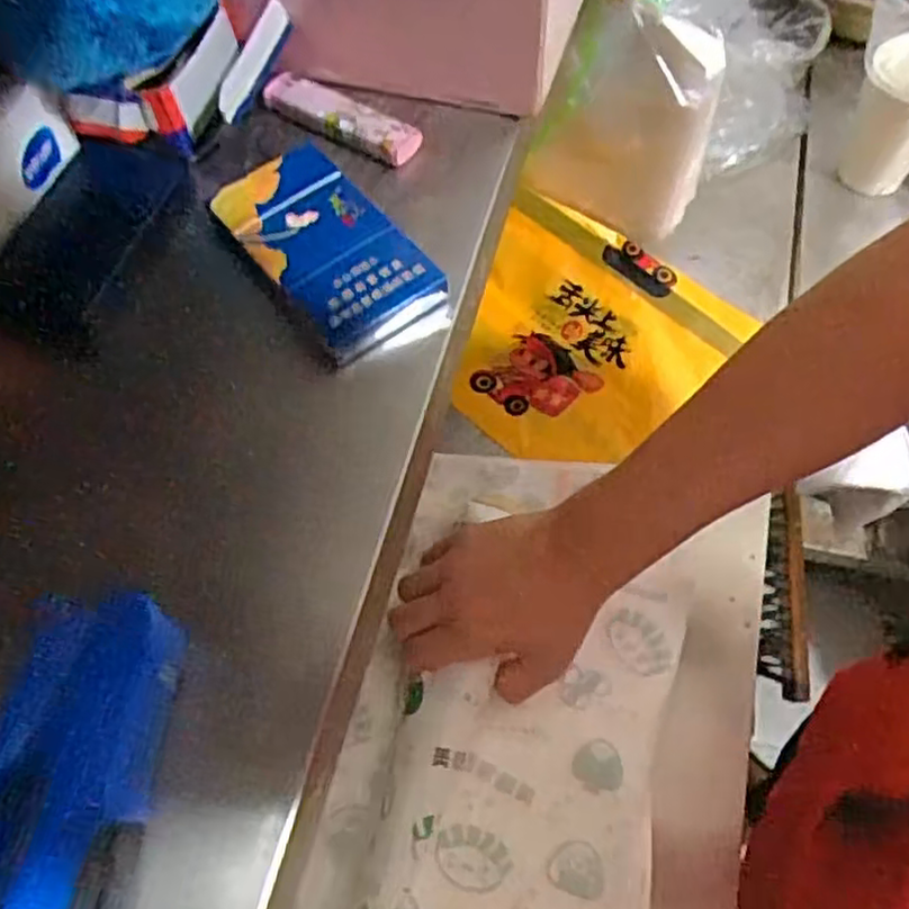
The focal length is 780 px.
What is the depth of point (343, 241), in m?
0.311
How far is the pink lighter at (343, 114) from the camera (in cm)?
35.8
